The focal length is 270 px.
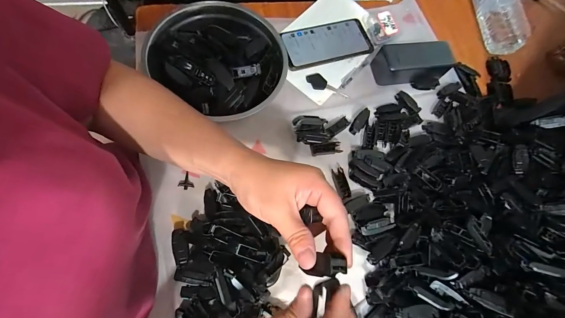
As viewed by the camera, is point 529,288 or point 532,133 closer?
point 529,288

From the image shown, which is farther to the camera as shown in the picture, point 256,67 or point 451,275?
point 256,67

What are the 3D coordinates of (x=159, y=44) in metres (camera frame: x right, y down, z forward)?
(-0.182, -0.169, 0.398)

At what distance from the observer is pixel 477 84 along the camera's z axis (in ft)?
1.641

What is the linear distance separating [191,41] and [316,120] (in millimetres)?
221

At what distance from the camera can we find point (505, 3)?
1.685ft

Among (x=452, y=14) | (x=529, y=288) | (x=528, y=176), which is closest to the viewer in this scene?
(x=529, y=288)

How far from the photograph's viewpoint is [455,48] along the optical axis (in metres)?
0.573

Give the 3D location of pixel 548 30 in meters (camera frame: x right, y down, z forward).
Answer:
(0.549, -0.264, 0.555)

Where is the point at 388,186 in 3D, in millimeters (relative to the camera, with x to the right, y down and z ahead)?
(163, 42, 412)

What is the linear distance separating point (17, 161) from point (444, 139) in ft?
1.699

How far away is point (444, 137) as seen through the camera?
449 mm

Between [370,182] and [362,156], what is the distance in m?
0.042

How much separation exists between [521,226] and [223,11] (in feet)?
1.747

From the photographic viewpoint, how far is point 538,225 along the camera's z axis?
36.1 centimetres

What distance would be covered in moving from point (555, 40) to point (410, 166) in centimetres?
44.2

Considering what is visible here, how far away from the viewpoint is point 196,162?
10.26 inches

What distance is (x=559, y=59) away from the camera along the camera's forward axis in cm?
53.4

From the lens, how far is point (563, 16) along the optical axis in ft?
1.769

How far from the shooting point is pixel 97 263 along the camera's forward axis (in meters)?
0.190

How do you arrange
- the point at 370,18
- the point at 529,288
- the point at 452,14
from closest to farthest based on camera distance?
1. the point at 529,288
2. the point at 370,18
3. the point at 452,14

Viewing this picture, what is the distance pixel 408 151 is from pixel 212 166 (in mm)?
319
